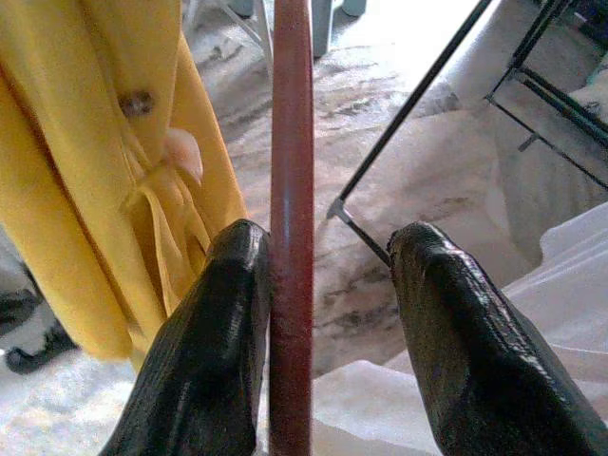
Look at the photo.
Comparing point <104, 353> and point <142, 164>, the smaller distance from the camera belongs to point <142, 164>.
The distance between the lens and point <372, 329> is 76.2 cm.
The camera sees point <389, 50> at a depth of 108.6 cm.
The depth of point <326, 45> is 101.8 cm.
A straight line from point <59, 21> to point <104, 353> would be 13.3 cm long.
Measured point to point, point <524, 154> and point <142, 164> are 105.8 cm apart.
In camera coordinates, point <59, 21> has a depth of 9.8 cm.
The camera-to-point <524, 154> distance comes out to 97.7 cm.
